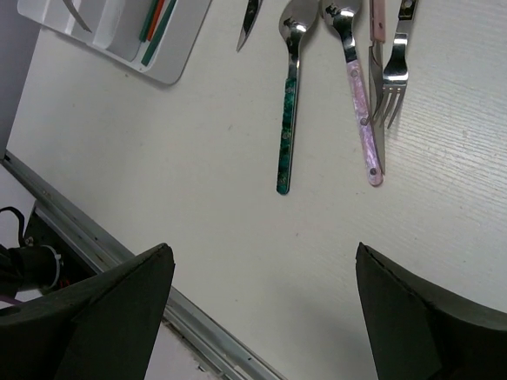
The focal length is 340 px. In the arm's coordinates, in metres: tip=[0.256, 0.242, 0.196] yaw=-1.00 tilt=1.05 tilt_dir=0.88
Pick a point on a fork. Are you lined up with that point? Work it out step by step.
Fork: pixel (397, 70)
Where the gripper would land, going straight down: (364, 247)
Offset right in the image ~ 0.033 m
Offset up in the image ~ 0.155 m
Image right, in the arm's axes = (cos(yaw), sin(yaw)) = (cos(-1.00), sin(-1.00)) = (0.540, -0.841)
Image up, in the arm's axes = (-sin(yaw), cos(yaw)) = (0.841, 0.540)
Move = offset right * image right + offset up * image up = 0.033 * (0.540, -0.841) + 0.155 * (0.841, 0.540) = (0.148, 0.056) m
Goal = tip + move = (0.256, 0.242) + (0.148, 0.056) = (0.404, 0.298) m
Length of the move = sqrt(0.148**2 + 0.056**2) = 0.158 m
Lined up (within 0.02 m)? 0.158 >= 0.02, so no
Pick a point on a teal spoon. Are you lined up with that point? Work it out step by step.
Teal spoon: pixel (289, 114)
Where the gripper would land, going straight down: (364, 247)
Offset right in the image ~ -0.070 m
Offset up in the image ~ 0.131 m
Image right, in the arm's axes = (cos(yaw), sin(yaw)) = (cos(-1.00), sin(-1.00)) = (0.540, -0.841)
Image up, in the arm's axes = (-sin(yaw), cos(yaw)) = (0.841, 0.540)
Move = offset right * image right + offset up * image up = -0.070 * (0.540, -0.841) + 0.131 * (0.841, 0.540) = (0.072, 0.130) m
Goal = tip + move = (0.256, 0.242) + (0.072, 0.130) = (0.328, 0.372) m
Length of the move = sqrt(0.072**2 + 0.130**2) = 0.149 m
Lined up (within 0.02 m)? 0.149 >= 0.02, so no
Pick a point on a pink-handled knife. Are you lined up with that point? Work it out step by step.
Pink-handled knife: pixel (376, 52)
Where the gripper would land, going straight down: (364, 247)
Offset right in the image ~ 0.014 m
Offset up in the image ~ 0.176 m
Image right, in the arm's axes = (cos(yaw), sin(yaw)) = (cos(-1.00), sin(-1.00)) = (0.540, -0.841)
Image up, in the arm's axes = (-sin(yaw), cos(yaw)) = (0.841, 0.540)
Move = offset right * image right + offset up * image up = 0.014 * (0.540, -0.841) + 0.176 * (0.841, 0.540) = (0.156, 0.083) m
Goal = tip + move = (0.256, 0.242) + (0.156, 0.083) = (0.412, 0.325) m
Length of the move = sqrt(0.156**2 + 0.083**2) = 0.177 m
Lined up (within 0.02 m)? 0.177 >= 0.02, so no
